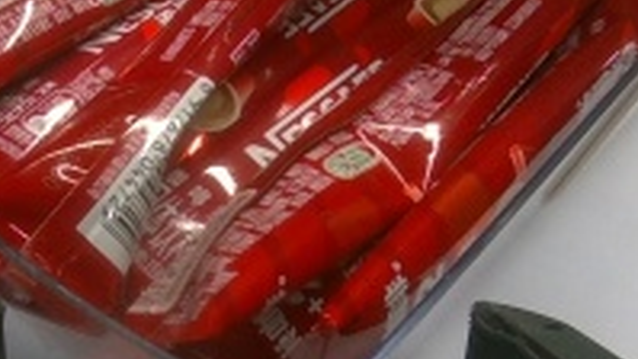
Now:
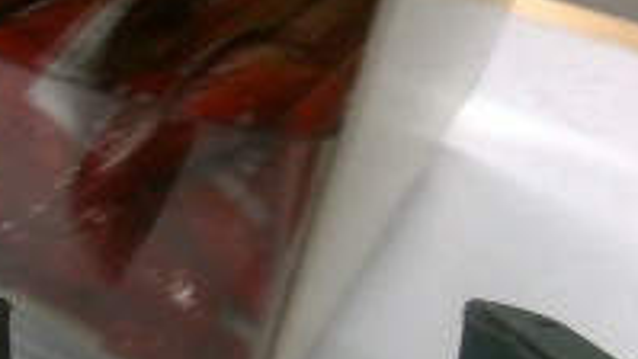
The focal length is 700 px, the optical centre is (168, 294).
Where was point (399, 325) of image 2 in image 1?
[634, 188]
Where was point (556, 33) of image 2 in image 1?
out of view
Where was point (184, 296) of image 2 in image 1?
moved
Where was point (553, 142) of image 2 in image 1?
out of view
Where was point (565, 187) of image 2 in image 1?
out of view
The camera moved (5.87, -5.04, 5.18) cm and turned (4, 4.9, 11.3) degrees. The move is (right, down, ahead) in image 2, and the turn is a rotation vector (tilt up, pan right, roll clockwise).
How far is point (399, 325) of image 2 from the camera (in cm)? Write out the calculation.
In image 1: (634, 188)
Lens distortion: small
Without the rotation = (634, 188) rotated by (-4, -4.9, -11.3) degrees = (525, 163)
Parallax in y = 163 − 325 = -162 px
Pixels from centre = 163 − 294 = -131 px
Depth = (focal length × move down − pixels from centre × move ahead) ÷ parallax = (700 × (-5.04) − (-131) × 5.18) ÷ (-162) = (-3528 − (-678.58)) ÷ (-162) = -2849.42 ÷ (-162) = 17.6 cm
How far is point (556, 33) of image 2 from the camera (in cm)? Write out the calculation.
In image 1: out of view, so can't triangulate
Estimated depth ≈ 30.1 cm
